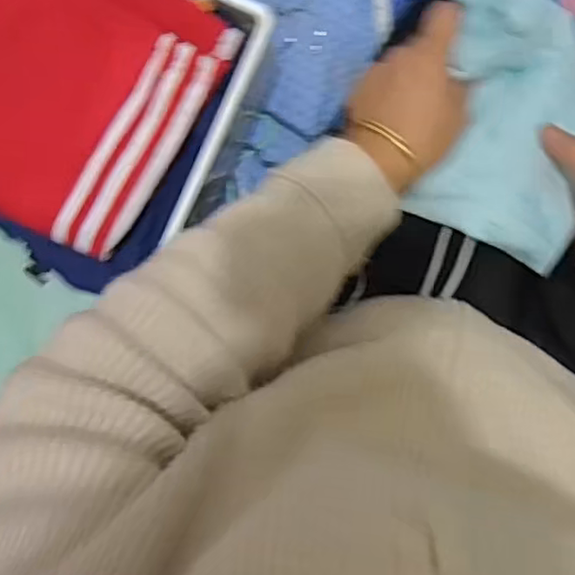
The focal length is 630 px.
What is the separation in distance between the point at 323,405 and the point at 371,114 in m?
0.174

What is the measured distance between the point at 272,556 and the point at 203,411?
0.129 meters

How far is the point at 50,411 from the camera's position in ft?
0.960

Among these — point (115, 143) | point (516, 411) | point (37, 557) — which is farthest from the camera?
point (115, 143)

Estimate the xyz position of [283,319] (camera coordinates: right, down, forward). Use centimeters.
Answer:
(-0.3, 1.6, 36.5)

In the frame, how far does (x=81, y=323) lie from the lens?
32.5cm

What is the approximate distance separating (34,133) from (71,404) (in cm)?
25.5

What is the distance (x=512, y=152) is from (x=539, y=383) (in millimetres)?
160

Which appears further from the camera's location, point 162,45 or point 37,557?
point 162,45

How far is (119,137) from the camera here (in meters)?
0.422

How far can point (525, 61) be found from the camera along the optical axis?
436 millimetres

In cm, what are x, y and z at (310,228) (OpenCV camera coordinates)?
(1.3, -3.5, 35.8)

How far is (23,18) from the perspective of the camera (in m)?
0.438

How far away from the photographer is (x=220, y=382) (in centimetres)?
34.7

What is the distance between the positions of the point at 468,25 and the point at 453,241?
14.8 cm

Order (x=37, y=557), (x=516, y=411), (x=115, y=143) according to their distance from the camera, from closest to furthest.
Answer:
(x=37, y=557), (x=516, y=411), (x=115, y=143)

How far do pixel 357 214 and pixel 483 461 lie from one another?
0.147m

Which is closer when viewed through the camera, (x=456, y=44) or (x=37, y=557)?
(x=37, y=557)

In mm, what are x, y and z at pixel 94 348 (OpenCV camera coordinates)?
(-96, 28, 318)

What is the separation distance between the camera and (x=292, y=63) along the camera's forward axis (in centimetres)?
52.6

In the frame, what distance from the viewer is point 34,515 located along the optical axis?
0.820 ft

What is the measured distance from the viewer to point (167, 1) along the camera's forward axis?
1.353 ft
